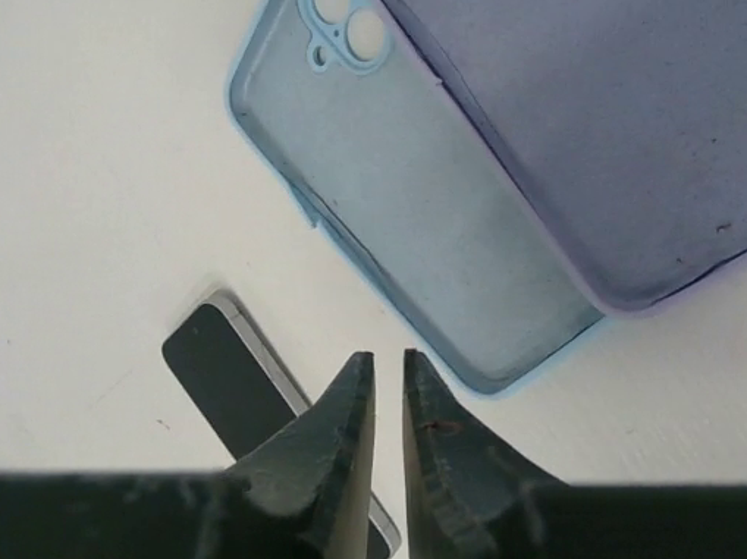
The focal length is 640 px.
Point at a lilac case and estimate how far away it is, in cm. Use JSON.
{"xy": [639, 106], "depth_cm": 16.3}
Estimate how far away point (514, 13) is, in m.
0.17
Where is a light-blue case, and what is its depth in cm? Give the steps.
Location: (418, 253)
Edge pixels: (265, 6), (535, 366)
Size in the image = √((535 - 265)² + (366 - 6)²) = 450 px
True size ≈ 15.0 cm
Depth = focal length × true size / size in the image = 640 × 15.0 / 450 = 21.3 cm
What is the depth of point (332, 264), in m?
0.25
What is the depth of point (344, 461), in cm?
8.3
